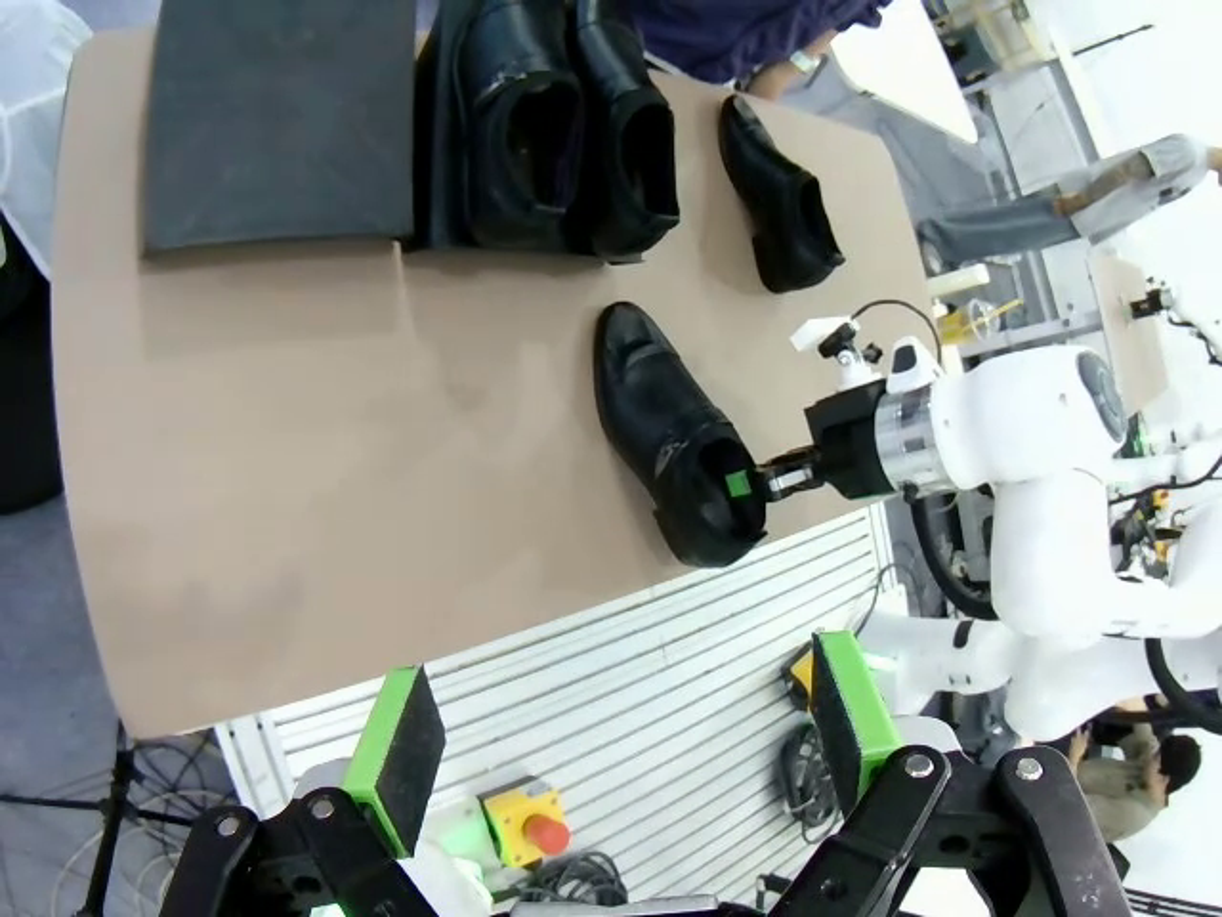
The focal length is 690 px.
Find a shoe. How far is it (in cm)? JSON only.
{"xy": [690, 457], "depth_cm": 61.4}
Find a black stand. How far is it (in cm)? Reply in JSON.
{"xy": [125, 774], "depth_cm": 82.0}
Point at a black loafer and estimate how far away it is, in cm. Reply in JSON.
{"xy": [625, 214], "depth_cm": 53.2}
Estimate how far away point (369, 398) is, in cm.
54.1
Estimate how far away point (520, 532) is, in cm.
60.9
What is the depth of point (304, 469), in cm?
50.6
